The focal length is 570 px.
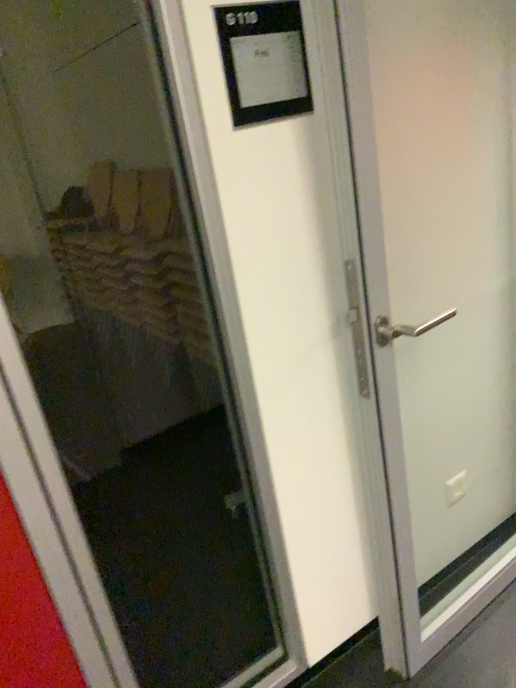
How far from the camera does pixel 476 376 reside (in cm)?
177

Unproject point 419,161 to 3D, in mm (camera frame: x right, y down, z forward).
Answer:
(406, -438, 1434)

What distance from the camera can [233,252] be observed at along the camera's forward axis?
47.2 inches

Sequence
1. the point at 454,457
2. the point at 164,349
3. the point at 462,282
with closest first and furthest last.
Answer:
the point at 462,282
the point at 454,457
the point at 164,349

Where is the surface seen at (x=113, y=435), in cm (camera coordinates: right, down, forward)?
(-77, 53, 306)

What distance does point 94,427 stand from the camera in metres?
3.14

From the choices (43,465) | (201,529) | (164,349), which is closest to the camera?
(43,465)

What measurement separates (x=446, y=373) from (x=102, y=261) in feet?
5.53

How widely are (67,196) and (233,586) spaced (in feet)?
5.73

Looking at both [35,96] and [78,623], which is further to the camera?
[35,96]

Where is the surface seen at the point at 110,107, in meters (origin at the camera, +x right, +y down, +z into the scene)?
(-0.65, -1.02, 2.56)

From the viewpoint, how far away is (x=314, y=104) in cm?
113

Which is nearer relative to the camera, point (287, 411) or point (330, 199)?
point (330, 199)

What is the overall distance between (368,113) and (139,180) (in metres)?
1.79

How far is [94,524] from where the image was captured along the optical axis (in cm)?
245

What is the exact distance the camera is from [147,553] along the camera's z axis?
2244mm

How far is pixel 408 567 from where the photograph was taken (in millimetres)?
1586

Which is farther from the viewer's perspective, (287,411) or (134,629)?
(134,629)

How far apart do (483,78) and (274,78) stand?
678 millimetres

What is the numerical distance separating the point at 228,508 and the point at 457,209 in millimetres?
1540

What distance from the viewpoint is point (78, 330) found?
2.68 m

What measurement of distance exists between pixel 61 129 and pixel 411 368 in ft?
5.89

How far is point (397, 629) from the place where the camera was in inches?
63.1
